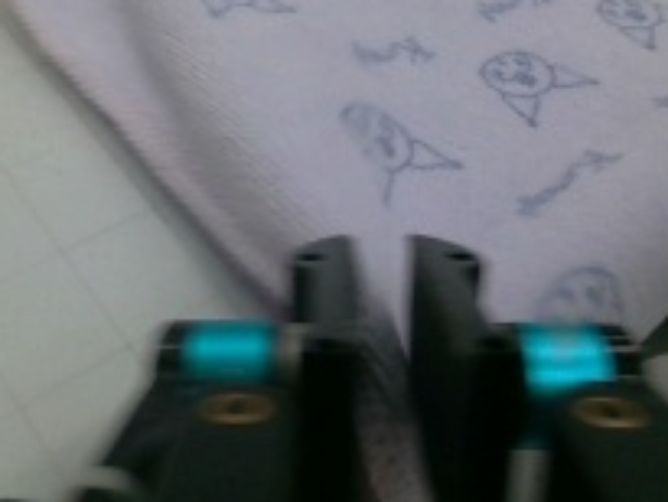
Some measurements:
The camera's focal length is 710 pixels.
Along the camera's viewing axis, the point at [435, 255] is 9.9 centimeters out.
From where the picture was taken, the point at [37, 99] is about 15.2 centimeters away.
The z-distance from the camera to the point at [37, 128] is 14.7 centimeters.
